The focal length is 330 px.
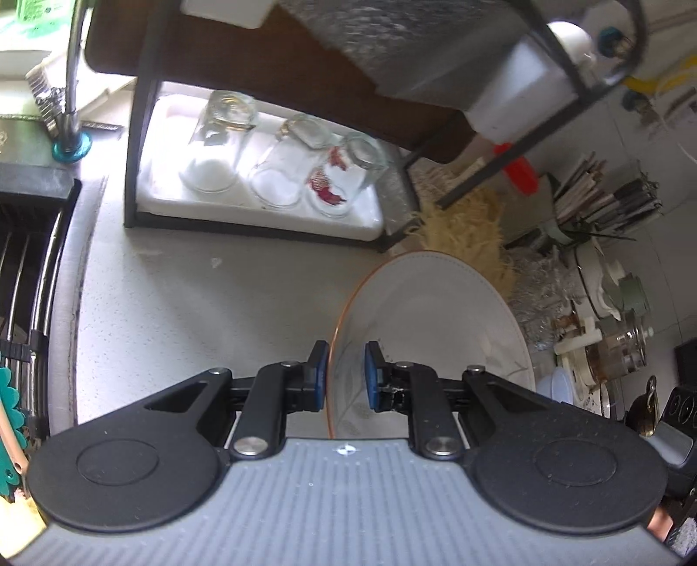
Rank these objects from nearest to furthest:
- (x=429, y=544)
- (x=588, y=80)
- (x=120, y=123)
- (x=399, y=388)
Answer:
(x=429, y=544) → (x=399, y=388) → (x=588, y=80) → (x=120, y=123)

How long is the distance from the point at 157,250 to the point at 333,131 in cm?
19.8

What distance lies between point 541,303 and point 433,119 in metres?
0.296

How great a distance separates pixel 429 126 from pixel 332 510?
347 millimetres

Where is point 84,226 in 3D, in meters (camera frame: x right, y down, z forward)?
(-0.223, -0.041, 0.206)

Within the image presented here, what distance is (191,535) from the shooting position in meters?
0.034

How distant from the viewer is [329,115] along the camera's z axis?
270mm

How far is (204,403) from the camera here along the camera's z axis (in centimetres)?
7.4

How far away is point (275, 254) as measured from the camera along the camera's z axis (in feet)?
1.021

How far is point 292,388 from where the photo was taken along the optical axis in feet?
0.320

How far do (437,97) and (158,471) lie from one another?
25.9cm

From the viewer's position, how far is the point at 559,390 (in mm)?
521

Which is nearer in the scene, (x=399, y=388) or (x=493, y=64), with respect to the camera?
(x=399, y=388)

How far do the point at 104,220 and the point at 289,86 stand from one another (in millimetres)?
193

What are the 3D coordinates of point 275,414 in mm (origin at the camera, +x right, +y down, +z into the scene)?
(-18, 34, 73)

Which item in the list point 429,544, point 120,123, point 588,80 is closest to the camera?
point 429,544

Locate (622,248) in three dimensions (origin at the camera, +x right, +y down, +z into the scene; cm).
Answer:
(111.7, -10.9, 98.7)

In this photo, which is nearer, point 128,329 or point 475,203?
point 128,329

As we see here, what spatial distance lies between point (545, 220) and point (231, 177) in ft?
1.716

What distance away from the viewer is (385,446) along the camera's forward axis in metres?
0.061

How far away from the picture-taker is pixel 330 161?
32.1cm

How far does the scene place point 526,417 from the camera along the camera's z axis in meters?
0.065

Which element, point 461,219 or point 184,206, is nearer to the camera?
point 184,206
